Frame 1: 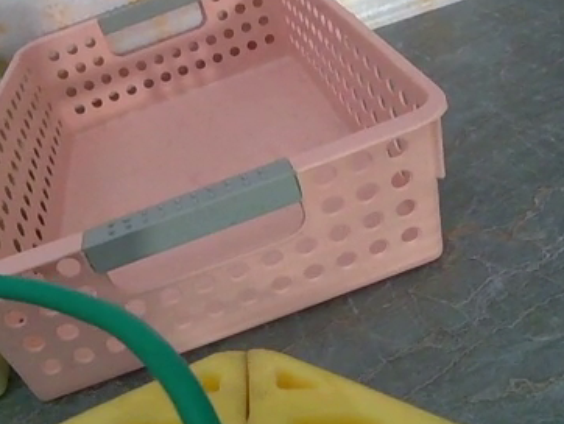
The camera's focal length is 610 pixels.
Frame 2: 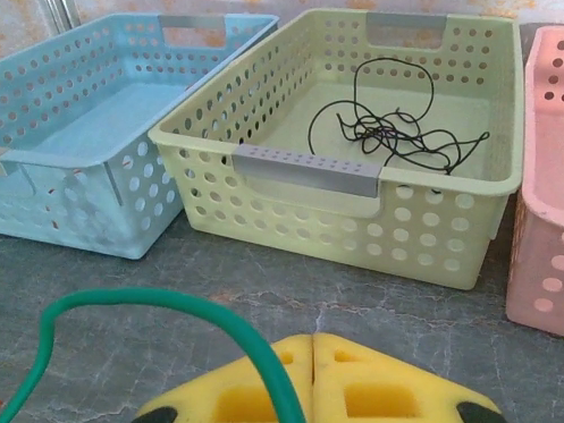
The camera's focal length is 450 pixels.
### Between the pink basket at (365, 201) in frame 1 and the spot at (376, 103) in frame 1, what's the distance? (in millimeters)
79 mm.

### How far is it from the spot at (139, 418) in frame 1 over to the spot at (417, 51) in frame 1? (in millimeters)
416 mm.

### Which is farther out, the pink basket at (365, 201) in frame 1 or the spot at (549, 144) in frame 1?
The spot at (549, 144) in frame 1.

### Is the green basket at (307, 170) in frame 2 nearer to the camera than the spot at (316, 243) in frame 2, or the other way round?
The green basket at (307, 170) in frame 2.

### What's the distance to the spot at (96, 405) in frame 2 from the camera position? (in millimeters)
224 mm.

